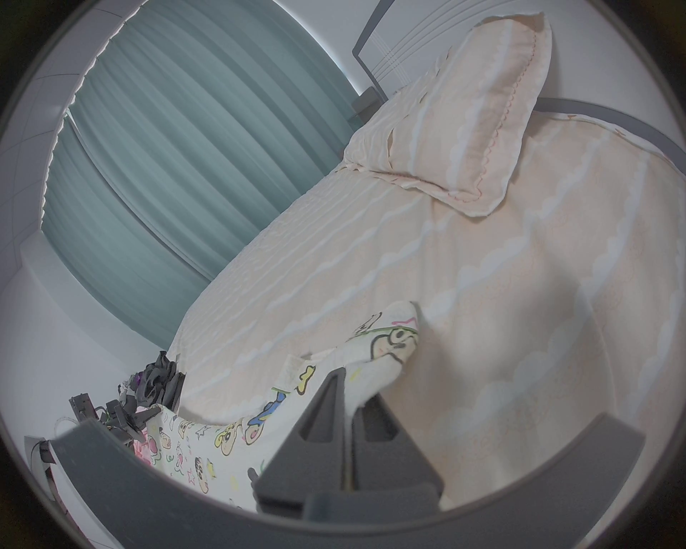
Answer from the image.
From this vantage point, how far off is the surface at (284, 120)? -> Maybe 93.5 cm.
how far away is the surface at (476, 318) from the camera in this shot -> Estimated at 10.6 cm.
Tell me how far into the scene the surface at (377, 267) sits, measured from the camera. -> Its depth is about 19.9 cm.
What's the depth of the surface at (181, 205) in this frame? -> It's roughly 102.3 cm from the lens.
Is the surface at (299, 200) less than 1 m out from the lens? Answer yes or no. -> Yes
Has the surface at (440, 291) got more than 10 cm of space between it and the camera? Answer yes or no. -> Yes
